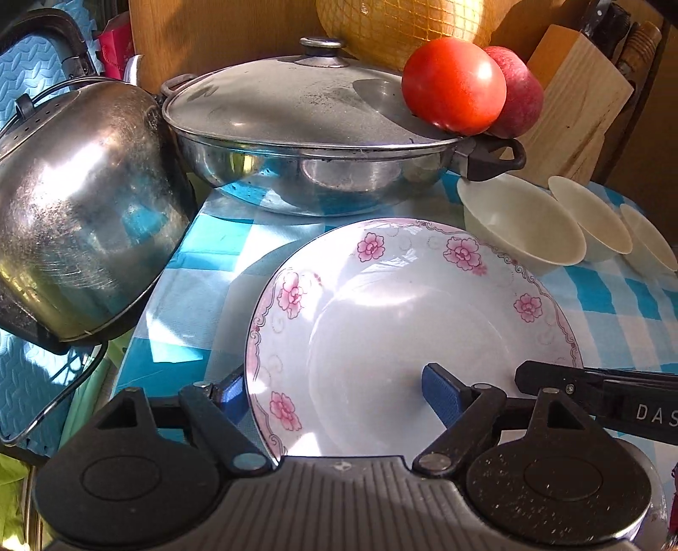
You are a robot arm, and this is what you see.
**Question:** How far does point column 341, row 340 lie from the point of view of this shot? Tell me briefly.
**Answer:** Estimated at 16.9 centimetres.

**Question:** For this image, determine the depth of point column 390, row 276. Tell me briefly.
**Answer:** 19.3 centimetres.

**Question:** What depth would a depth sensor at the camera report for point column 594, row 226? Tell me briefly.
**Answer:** Estimated at 26.9 centimetres.

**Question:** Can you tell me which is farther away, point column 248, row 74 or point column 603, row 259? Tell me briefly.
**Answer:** point column 603, row 259

